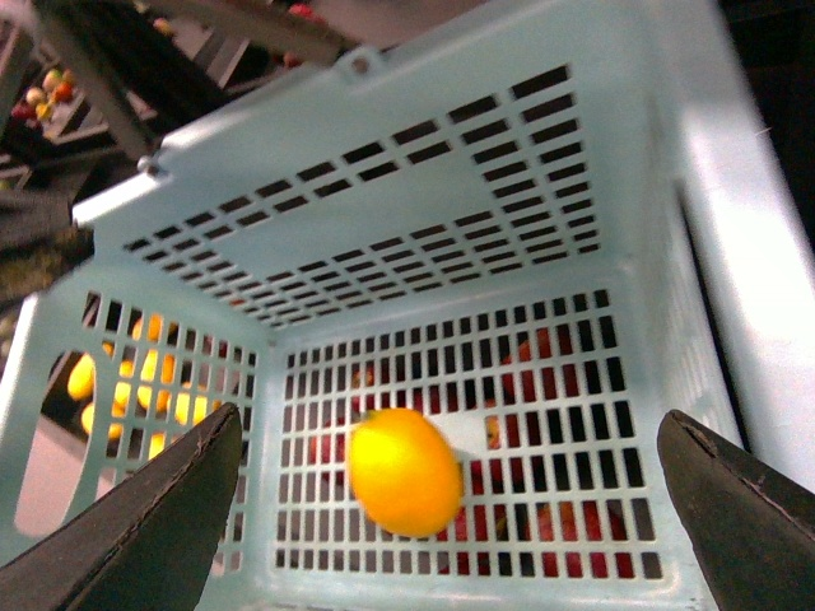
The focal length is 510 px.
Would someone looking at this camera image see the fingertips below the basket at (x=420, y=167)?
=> yes
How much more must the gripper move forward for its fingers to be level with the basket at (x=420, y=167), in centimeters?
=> 19.2
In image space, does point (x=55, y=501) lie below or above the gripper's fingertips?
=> below
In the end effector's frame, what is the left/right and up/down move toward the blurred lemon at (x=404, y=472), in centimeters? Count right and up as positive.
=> (-1.1, -17.5)
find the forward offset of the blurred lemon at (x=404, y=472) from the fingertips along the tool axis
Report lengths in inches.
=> 5.8
